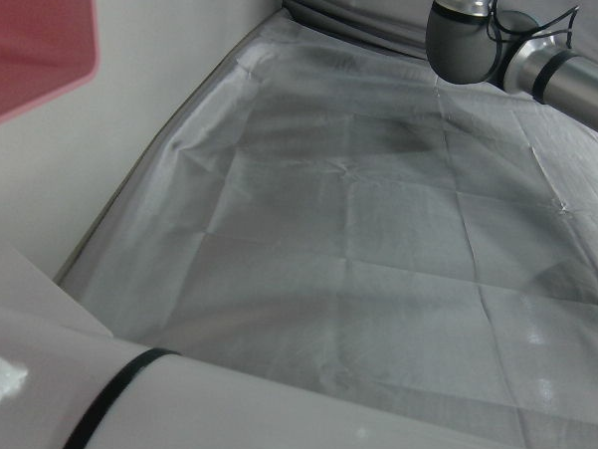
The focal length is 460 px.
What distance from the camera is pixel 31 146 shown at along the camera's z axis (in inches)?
17.03

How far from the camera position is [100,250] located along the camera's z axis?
22.36 inches

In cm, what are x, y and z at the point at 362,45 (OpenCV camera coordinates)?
(17.8, -50.1, 128.3)

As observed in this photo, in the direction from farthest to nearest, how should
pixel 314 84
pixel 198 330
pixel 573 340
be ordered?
pixel 314 84 → pixel 573 340 → pixel 198 330

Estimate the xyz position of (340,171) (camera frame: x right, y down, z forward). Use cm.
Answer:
(7.1, -9.0, 78.1)

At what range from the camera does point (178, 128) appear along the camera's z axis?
29.45 inches

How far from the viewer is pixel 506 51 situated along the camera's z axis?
0.83 m

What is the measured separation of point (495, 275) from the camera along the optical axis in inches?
25.97

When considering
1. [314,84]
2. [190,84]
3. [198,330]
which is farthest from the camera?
[314,84]

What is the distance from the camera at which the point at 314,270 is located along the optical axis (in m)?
0.61

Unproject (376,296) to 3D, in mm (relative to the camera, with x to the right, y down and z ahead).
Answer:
(100, 93, 593)

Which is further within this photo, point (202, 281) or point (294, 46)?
point (294, 46)

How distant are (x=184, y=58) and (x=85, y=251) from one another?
345mm

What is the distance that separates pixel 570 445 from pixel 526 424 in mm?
48

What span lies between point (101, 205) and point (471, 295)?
0.50m

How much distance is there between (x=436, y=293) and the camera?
61.3 centimetres

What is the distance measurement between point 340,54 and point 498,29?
1.419ft

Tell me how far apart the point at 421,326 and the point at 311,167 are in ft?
1.08

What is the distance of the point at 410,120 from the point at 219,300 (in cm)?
60.4

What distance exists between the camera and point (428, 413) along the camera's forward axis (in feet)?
1.61

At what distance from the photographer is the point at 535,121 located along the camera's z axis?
1059 millimetres

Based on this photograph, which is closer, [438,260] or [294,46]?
[438,260]
